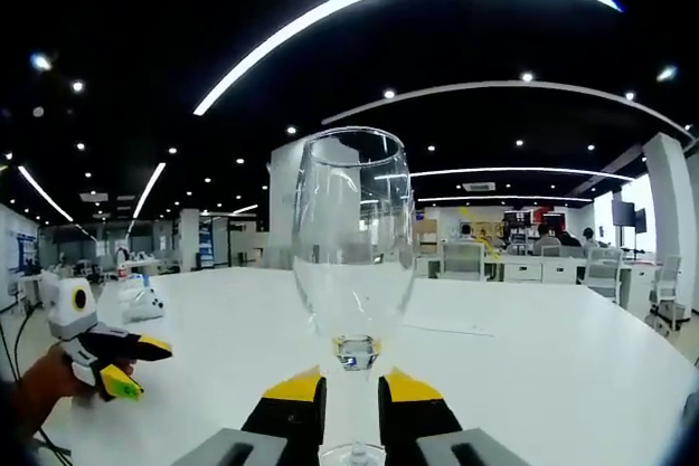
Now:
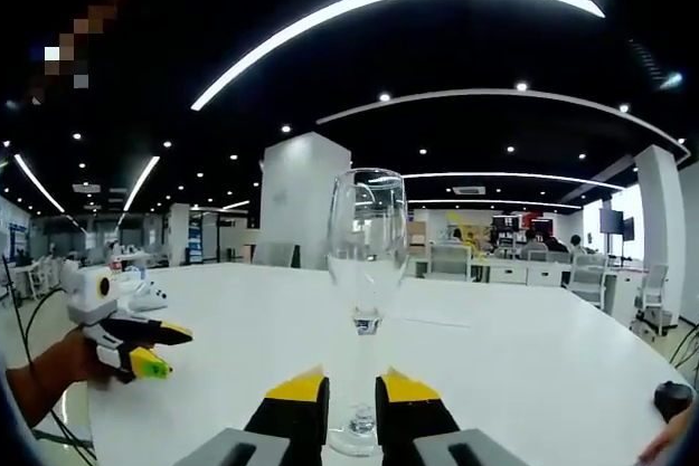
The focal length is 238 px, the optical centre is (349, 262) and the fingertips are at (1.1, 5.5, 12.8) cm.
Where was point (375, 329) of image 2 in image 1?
[370, 363]
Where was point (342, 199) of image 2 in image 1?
[319, 191]
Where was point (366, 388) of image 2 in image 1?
[360, 426]
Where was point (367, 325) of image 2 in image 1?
[355, 361]
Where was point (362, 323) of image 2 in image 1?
[349, 359]
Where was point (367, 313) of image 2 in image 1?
[356, 342]
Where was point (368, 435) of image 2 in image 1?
out of view
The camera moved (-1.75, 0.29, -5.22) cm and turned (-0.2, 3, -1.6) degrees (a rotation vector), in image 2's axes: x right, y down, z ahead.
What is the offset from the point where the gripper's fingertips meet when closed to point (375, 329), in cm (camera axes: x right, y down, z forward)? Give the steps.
Match in image 1: (370, 363)
Lens distortion: too large to triangulate
Estimated depth ≈ 16.8 cm
Right of the camera ≈ 1.9 cm
Down from the camera ≈ 4.9 cm
From the fingertips = (right, down, depth) - fingertips = (1.9, 4.9, 16.8) - (1.1, 5.5, 12.8) = (0.8, -0.6, 4.0) cm
Is that point where the fingertips would close? no
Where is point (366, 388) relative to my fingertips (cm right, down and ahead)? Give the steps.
Match in image 1: (360, 426)
Lens distortion: too large to triangulate
Estimated depth ≈ 25.3 cm
Right of the camera ≈ 2.0 cm
Down from the camera ≈ 14.9 cm
From the fingertips = (right, down, depth) - fingertips = (2.0, 14.9, 25.3) - (1.1, 5.5, 12.8) = (0.9, 9.4, 12.5) cm
Is that point where the fingertips would close? no
